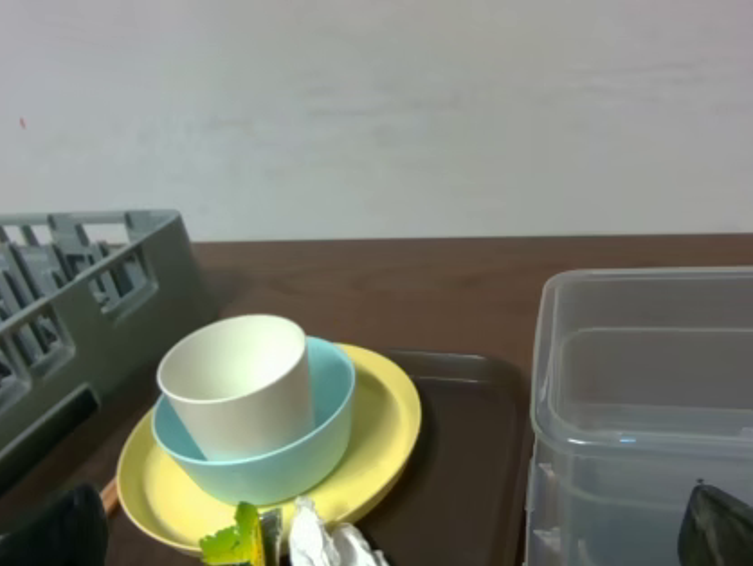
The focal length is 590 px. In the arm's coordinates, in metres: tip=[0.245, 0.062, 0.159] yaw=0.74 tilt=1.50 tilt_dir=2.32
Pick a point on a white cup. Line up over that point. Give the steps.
White cup: at (233, 370)
Spot straight below the gripper: below the picture
Error right in the picture ≈ -0.101 m
Error up in the picture ≈ 0.203 m
Picture right, in the arm's axes = (cos(yaw), sin(yaw)) = (cos(0.74), sin(0.74)) = (0.738, 0.674)
Picture up, in the arm's axes = (-sin(yaw), cos(yaw)) = (-0.674, 0.738)
Move = error right × picture right + error up × picture up = -0.101 × (0.738, 0.674) + 0.203 × (-0.674, 0.738) = (-0.211, 0.082) m
Goal = tip + move = (0.245, 0.062) + (-0.211, 0.082) = (0.034, 0.144) m
Distance to move = √((-0.211)² + 0.082²) = 0.226 m
Lined up before the move (within 0.02 m)? 0.226 ≥ 0.02, so no
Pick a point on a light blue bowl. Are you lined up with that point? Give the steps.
Light blue bowl: at (269, 478)
Spot straight below the gripper: below the picture
Error right in the picture ≈ -0.086 m
Error up in the picture ≈ 0.162 m
Picture right, in the arm's axes = (cos(yaw), sin(yaw)) = (cos(0.74), sin(0.74)) = (0.738, 0.674)
Picture up, in the arm's axes = (-sin(yaw), cos(yaw)) = (-0.674, 0.738)
Move = error right × picture right + error up × picture up = -0.086 × (0.738, 0.674) + 0.162 × (-0.674, 0.738) = (-0.173, 0.062) m
Goal = tip + move = (0.245, 0.062) + (-0.173, 0.062) = (0.072, 0.124) m
Distance to move = √((-0.173)² + 0.062²) = 0.184 m
Lined up (within 0.02 m)? 0.184 ≥ 0.02, so no
